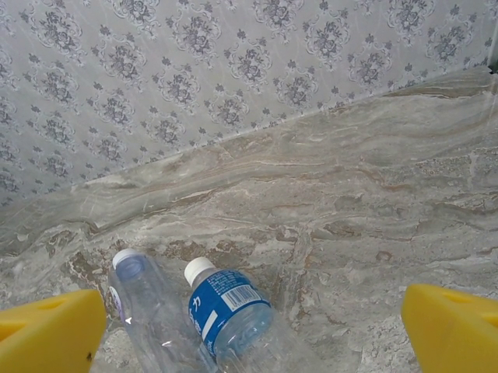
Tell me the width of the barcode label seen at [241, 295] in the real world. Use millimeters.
My estimate is 16 mm.

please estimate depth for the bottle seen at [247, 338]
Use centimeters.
About 26.1 cm.

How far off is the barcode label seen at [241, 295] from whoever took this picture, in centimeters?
Close to 25.2 cm.

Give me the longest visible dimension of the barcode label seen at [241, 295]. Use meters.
Maybe 0.028 m.

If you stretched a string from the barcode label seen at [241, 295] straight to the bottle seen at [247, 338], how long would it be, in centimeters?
Close to 4.2 cm.

